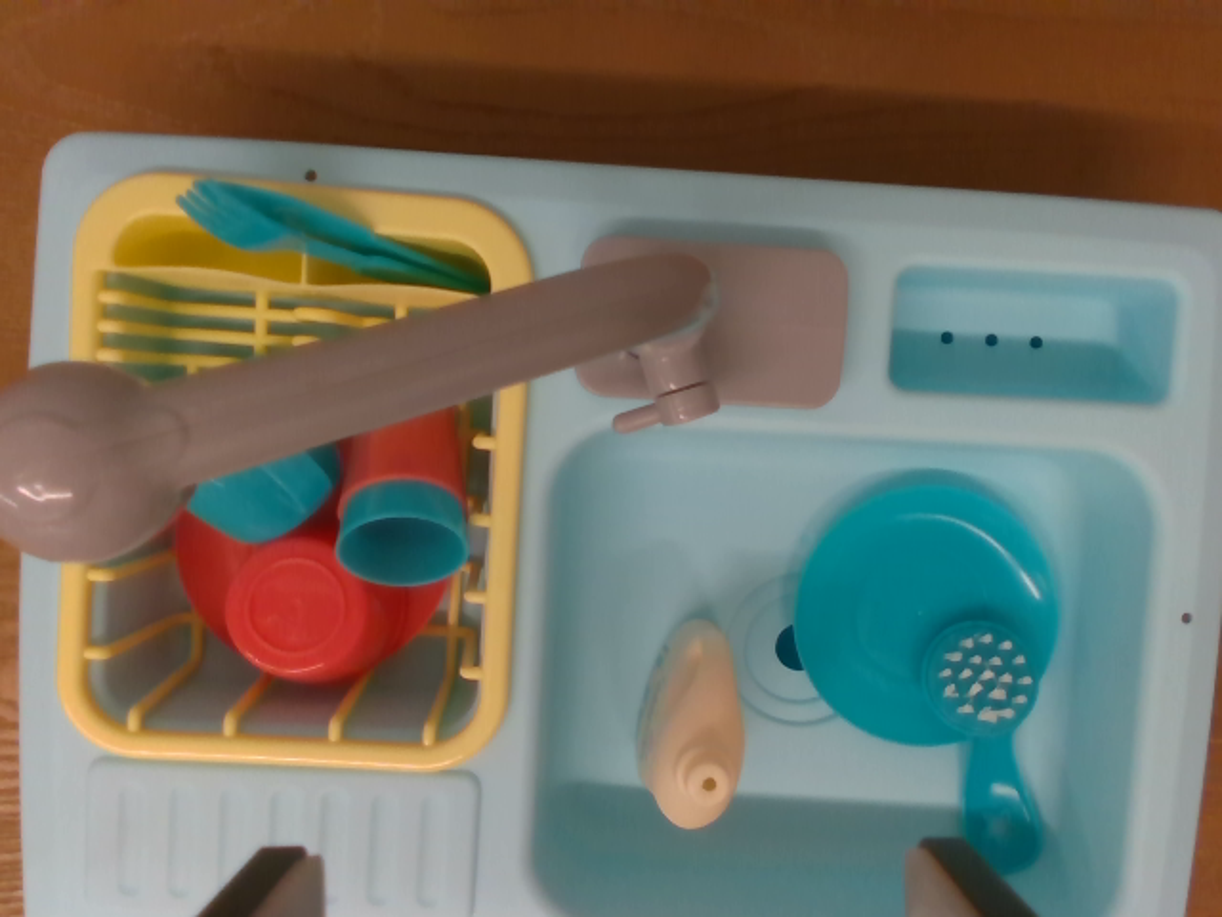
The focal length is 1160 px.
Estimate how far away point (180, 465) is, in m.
0.190
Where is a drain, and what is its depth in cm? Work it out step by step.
Location: (774, 686)
Edges: (756, 589), (792, 723)
Span in pixels = √((792 − 756)² + (723 − 589)²) = 139 px
Physical span ≈ 5.4 cm
Depth = focal length × physical span / span in pixels = 1160 × 5.4 / 139 = 45.1 cm
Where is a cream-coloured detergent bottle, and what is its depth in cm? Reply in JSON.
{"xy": [694, 736], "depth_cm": 36.3}
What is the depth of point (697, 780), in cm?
35.0
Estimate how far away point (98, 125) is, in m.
0.476
